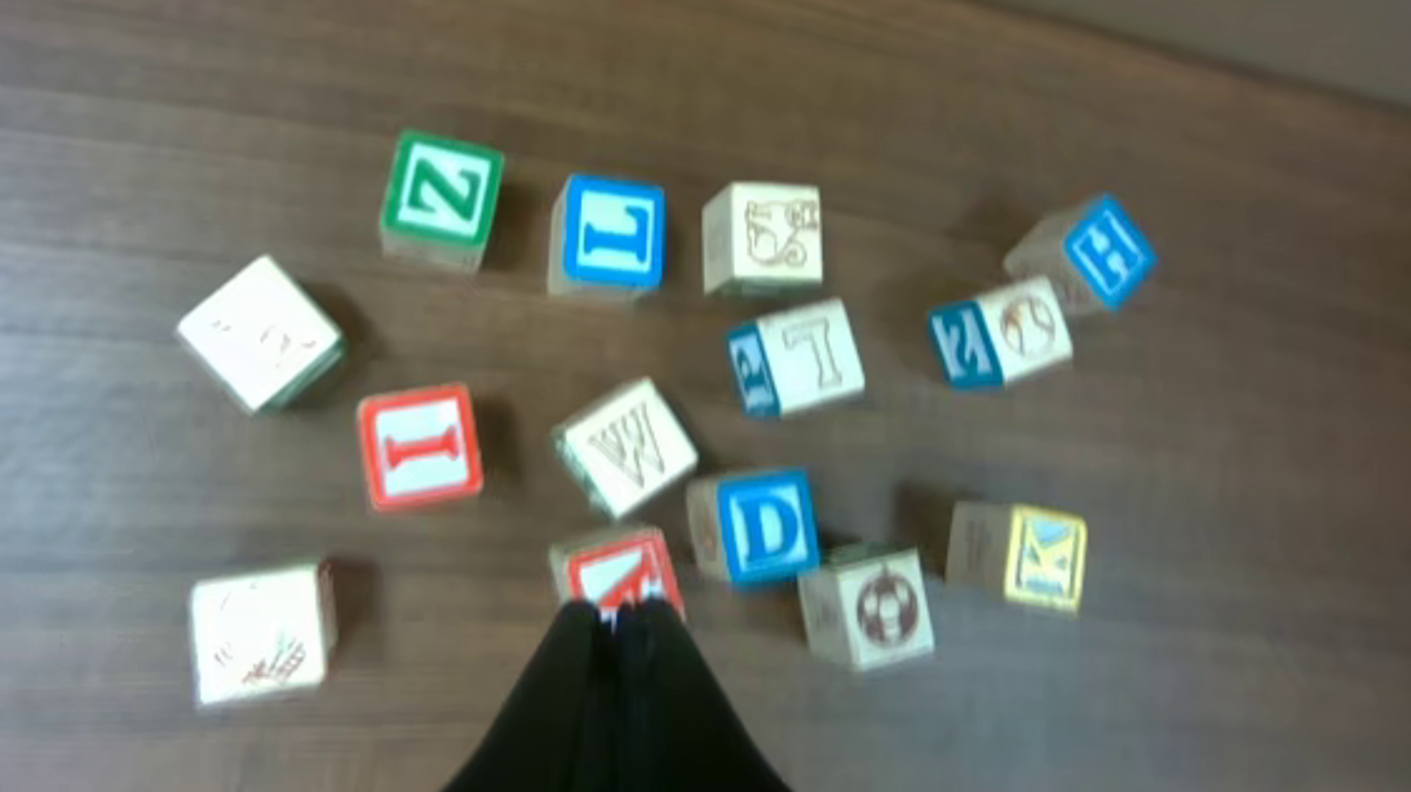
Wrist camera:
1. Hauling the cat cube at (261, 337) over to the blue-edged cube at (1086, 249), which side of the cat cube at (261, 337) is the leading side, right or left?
Right
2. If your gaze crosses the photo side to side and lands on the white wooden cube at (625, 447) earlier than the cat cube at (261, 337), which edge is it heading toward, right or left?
Left
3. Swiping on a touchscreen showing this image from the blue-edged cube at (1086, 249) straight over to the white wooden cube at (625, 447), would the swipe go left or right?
Left
